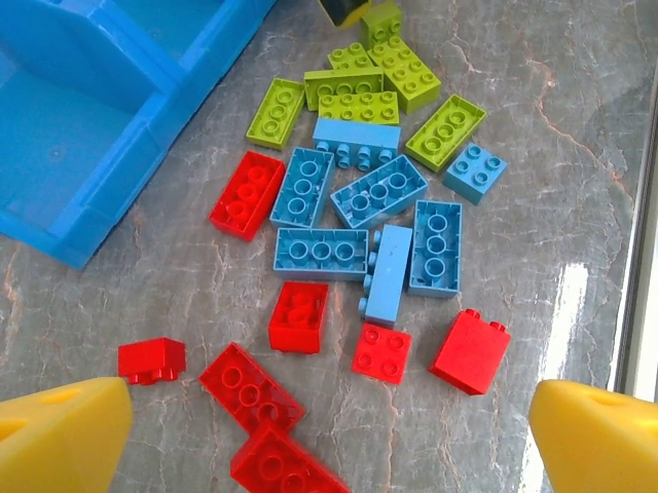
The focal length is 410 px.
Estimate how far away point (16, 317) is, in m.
0.307
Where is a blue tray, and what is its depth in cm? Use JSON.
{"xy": [104, 77], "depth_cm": 32.6}
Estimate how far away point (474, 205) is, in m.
0.302
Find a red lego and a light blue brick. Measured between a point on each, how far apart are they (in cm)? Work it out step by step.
Red lego: at (471, 353), depth ≈ 23.6 cm
Light blue brick: at (364, 204), depth ≈ 29.6 cm
Offset across the image ≈ 11.0 cm
Depth offset = 29.6 - 23.6 = 6.0 cm
Total distance = sqrt(offset across the image^2 + depth offset^2) = sqrt(11.0^2 + 6.0^2) = 12.5 cm
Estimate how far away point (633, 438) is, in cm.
6.5
